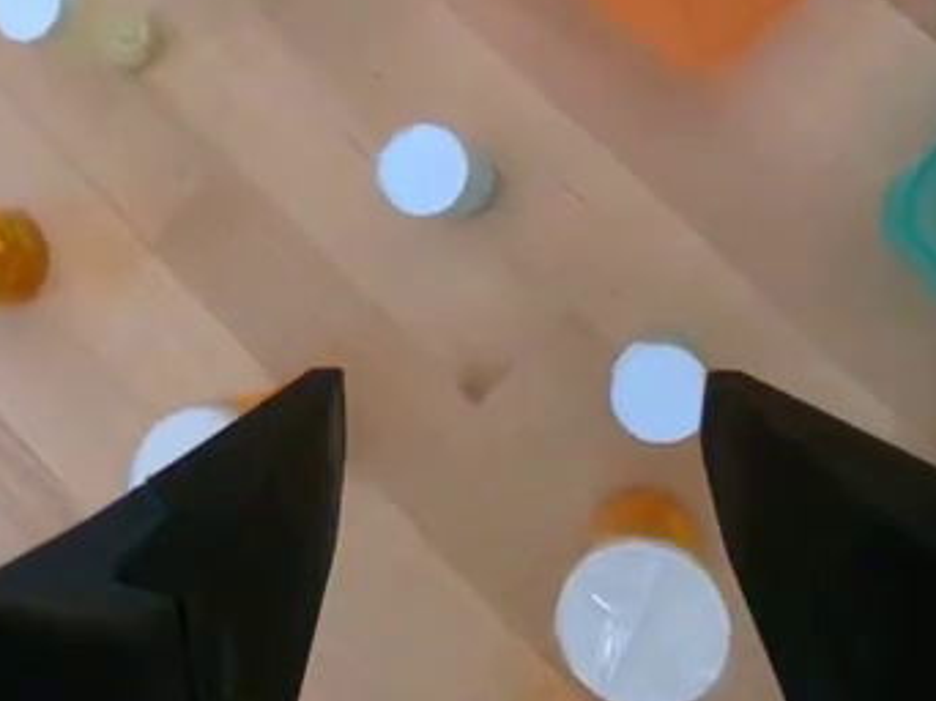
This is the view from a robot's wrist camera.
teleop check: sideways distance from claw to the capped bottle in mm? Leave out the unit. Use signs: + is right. +43
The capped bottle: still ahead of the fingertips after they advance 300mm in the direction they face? Nope.
